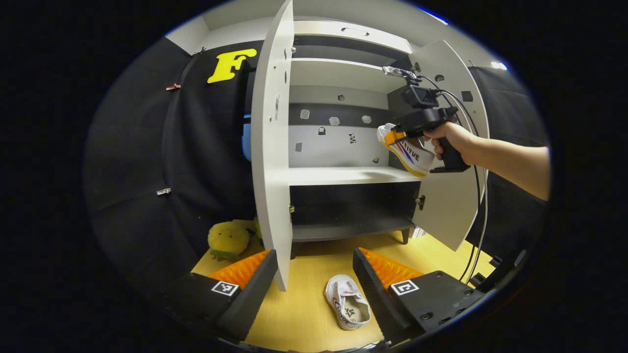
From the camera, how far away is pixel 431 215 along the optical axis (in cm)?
39.5

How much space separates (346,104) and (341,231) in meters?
0.616

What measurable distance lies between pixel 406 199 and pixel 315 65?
68.3cm

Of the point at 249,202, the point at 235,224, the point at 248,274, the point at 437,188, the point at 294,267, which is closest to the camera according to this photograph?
the point at 248,274

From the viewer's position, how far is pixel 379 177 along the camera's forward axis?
1.498 feet

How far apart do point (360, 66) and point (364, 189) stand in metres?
0.604

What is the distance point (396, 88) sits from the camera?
1.755 ft

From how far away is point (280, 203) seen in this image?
0.901 feet

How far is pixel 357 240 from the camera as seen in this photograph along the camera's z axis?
58.8 centimetres

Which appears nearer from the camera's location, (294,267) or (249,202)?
(294,267)

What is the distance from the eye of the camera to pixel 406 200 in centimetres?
54.7

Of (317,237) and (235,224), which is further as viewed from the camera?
(235,224)

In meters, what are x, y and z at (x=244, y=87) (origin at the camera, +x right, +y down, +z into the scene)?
(-0.375, -0.551, 0.653)

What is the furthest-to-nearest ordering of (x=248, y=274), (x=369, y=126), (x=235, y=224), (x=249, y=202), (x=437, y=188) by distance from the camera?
1. (x=249, y=202)
2. (x=369, y=126)
3. (x=235, y=224)
4. (x=437, y=188)
5. (x=248, y=274)

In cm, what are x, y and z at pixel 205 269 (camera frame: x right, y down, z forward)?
(-36.6, 35.5, 34.5)

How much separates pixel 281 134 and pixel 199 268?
1.834 ft

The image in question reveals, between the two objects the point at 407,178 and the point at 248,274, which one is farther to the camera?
the point at 407,178

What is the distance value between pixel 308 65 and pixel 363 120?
1.249ft

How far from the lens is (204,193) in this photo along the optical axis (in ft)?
2.415

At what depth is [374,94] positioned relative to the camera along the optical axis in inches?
25.21

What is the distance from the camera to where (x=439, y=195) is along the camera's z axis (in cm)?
36.7

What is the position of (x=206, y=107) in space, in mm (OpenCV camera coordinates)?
(-602, -448, 641)

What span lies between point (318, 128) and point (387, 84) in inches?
15.94
